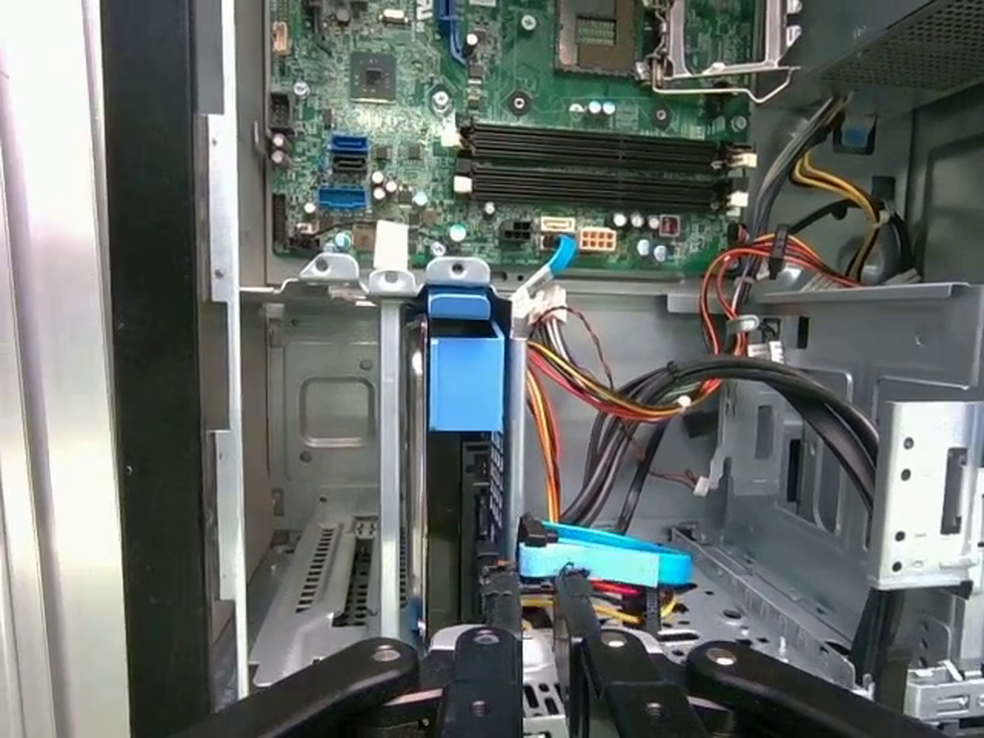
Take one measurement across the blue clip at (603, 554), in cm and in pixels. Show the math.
Real size ≈ 5.1 cm
Edge pixels: (520, 548), (691, 562)
Apparent size = sqrt((691 - 520)^2 + (562 - 548)^2) = 172 px
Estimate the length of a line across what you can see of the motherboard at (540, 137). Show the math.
Real size ≈ 24.6 cm
Edge pixels: (268, 137), (744, 137)
Apparent size = 744 - 268 = 476 px
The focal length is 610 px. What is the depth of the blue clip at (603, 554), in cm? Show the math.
Depth = focal length * real size / apparent size = 610 * 5.1 / 172 = 18.1 cm
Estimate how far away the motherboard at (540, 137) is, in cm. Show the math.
Depth = focal length * real size / apparent size = 610 * 24.6 / 476 = 31.5 cm
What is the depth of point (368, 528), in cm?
31.1
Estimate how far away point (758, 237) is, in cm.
30.8
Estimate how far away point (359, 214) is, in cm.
29.9
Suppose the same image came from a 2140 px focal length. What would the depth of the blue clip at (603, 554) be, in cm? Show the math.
Depth = focal length * real size / apparent size = 2140 * 5.1 / 172 = 63.5 cm
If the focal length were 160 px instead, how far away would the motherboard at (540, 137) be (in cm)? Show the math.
Depth = focal length * real size / apparent size = 160 * 24.6 / 476 = 8.3 cm
